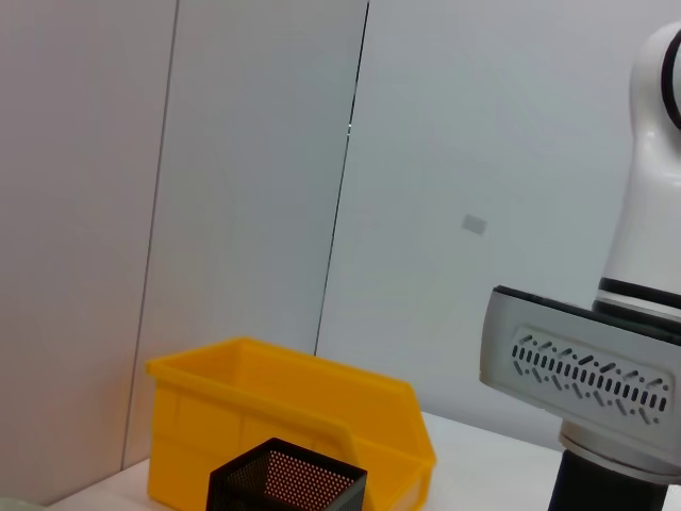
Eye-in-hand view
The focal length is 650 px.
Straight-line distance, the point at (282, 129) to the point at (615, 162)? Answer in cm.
41 cm.
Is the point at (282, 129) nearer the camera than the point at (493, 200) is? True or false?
True.
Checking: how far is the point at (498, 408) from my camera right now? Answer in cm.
87 cm.
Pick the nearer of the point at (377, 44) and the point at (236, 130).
The point at (236, 130).
